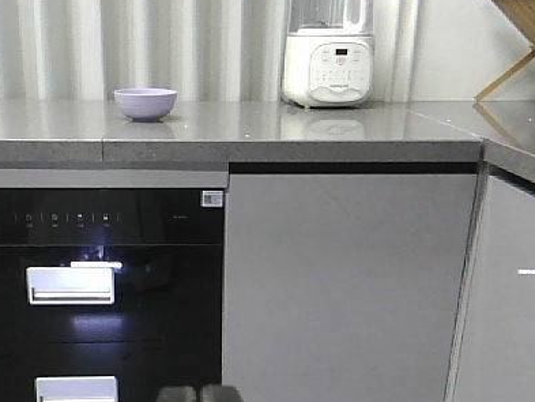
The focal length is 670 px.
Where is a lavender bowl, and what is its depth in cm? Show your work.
Position in the image: (140, 104)
Edge pixels: (117, 104), (173, 104)
Apparent size = 173 − 117 = 56 px
Actual size ≈ 11.8 cm
Distance from the camera = focal length × actual size / apparent size = 670 × 11.8 / 56 = 141.2 cm
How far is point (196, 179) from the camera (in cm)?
119.7
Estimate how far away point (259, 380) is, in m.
1.346
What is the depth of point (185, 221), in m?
1.224
